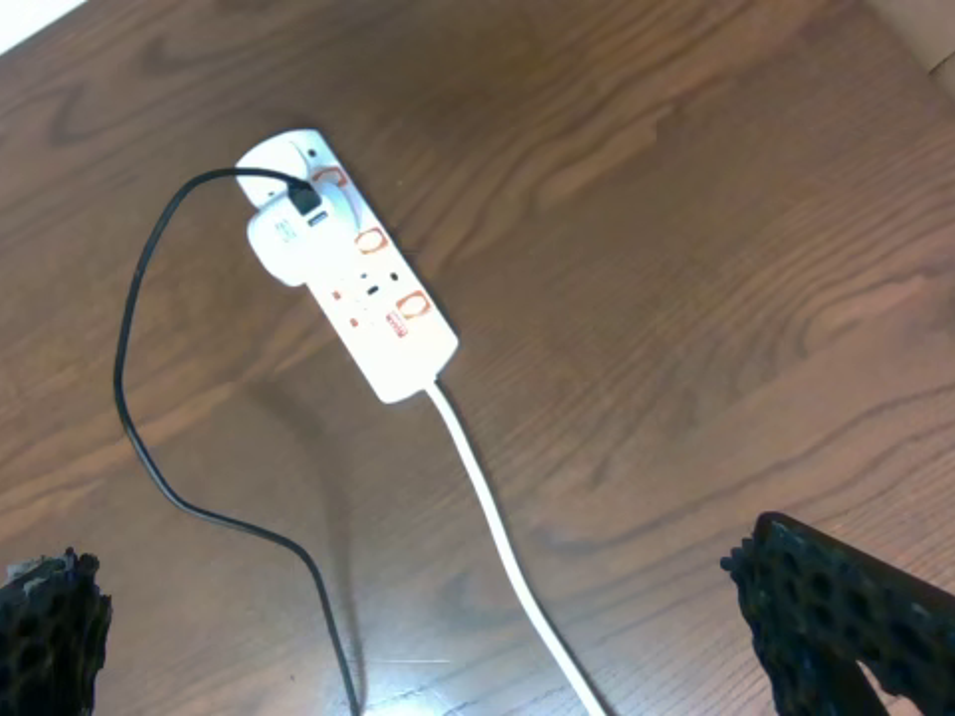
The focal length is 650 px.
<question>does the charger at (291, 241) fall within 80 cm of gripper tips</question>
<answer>yes</answer>
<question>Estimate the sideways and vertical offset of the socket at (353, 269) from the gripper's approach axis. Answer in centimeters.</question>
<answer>In the gripper's own frame, pointing the fingers straight at the socket at (353, 269) calls for a shift of 3.1 cm left and 5.8 cm down.</answer>
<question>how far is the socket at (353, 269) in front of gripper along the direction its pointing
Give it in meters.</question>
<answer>Looks like 0.350 m.</answer>
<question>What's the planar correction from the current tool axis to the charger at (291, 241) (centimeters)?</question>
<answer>To center the charger at (291, 241) on the tool axis, the gripper moves 6.9 cm left and 3.4 cm down.</answer>
